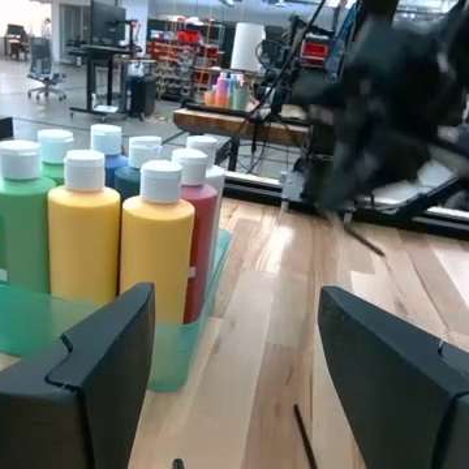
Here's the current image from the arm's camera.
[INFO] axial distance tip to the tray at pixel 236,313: 30.1 cm
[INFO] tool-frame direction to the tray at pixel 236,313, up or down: down
